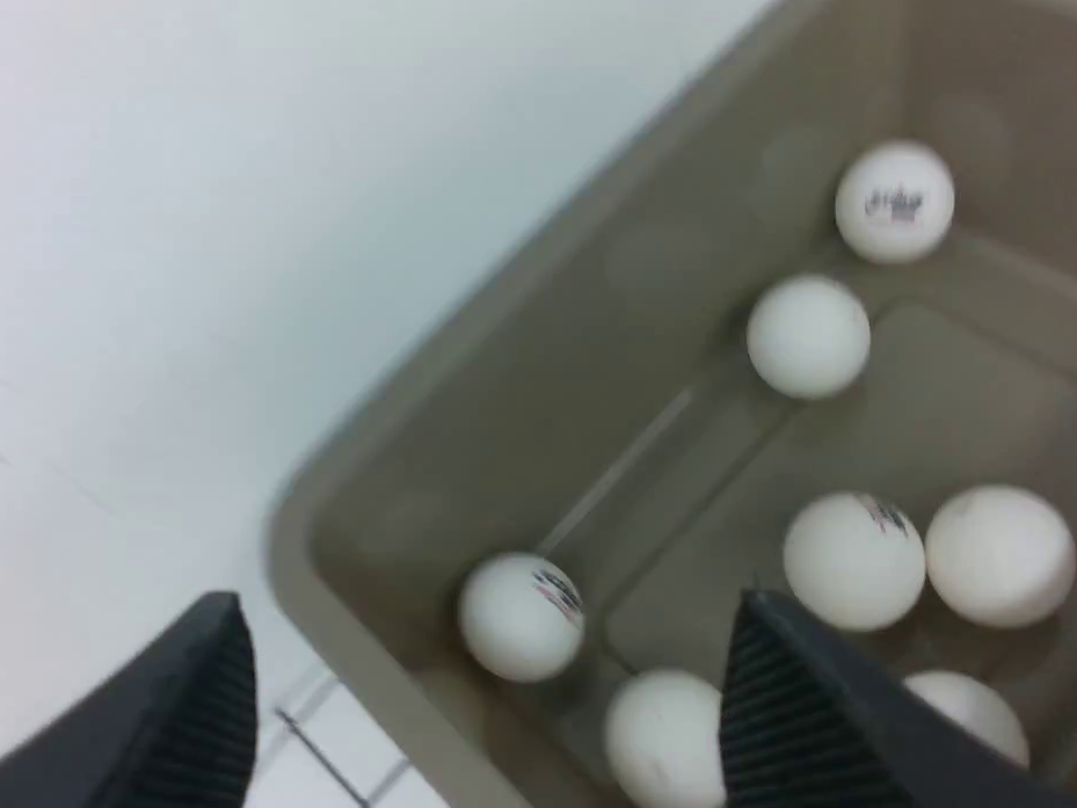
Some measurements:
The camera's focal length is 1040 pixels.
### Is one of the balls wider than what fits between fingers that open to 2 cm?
yes

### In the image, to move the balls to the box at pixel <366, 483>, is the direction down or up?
down

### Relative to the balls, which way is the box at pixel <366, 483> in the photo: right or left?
left

